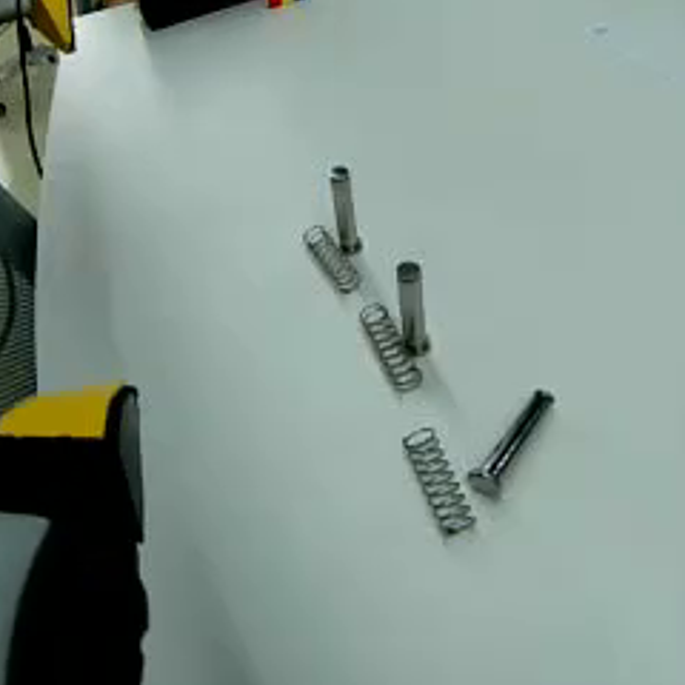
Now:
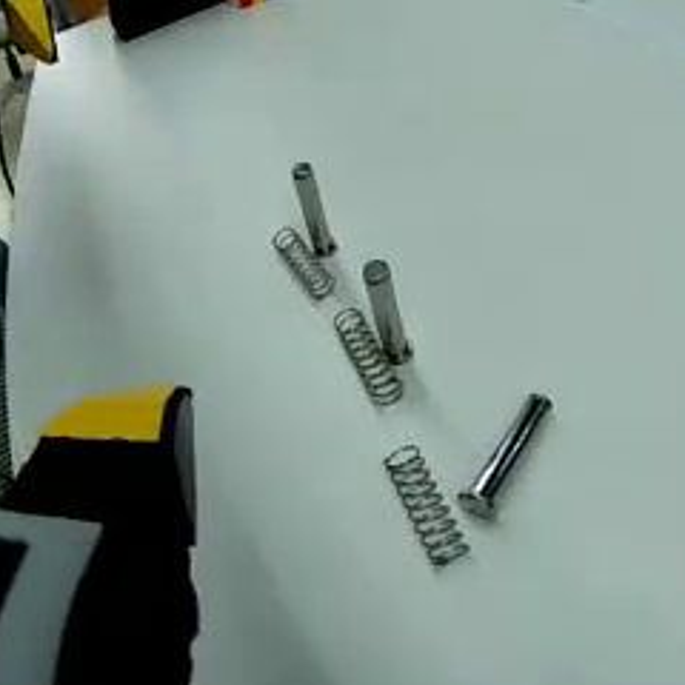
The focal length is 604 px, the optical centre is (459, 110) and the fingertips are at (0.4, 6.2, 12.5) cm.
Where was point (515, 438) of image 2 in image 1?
[520, 427]
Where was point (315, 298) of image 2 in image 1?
[341, 292]
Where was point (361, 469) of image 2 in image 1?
[379, 448]
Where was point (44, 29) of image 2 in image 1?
[63, 19]
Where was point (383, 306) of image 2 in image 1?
[411, 303]
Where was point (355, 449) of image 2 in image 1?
[374, 430]
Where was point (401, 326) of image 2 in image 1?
[422, 321]
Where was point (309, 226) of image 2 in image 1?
[339, 225]
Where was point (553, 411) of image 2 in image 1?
[555, 405]
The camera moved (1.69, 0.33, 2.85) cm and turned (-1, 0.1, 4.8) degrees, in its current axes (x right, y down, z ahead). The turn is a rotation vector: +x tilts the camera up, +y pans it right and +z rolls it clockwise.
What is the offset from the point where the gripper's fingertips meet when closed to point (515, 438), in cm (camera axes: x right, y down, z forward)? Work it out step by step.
Same point in image 1: (520, 427)
Lens distortion: too large to triangulate
Depth by eye ≈ 21.6 cm
Right of the camera ≈ 2.2 cm
Down from the camera ≈ 13.1 cm
From the fingertips = (right, down, depth) - fingertips = (2.2, 13.1, 21.6) - (0.4, 6.2, 12.5) = (1.8, 6.9, 9.1) cm
Between the fingers? no
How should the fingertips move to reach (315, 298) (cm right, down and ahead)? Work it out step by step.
Same point in image 1: (341, 292)
Lens distortion: too large to triangulate
Depth by eye ≈ 30.2 cm
Right of the camera ≈ -7.6 cm
Down from the camera ≈ 9.9 cm
From the fingertips = (right, down, depth) - fingertips = (-7.6, 9.9, 30.2) - (0.4, 6.2, 12.5) = (-8.0, 3.7, 17.7) cm
Between the fingers? no
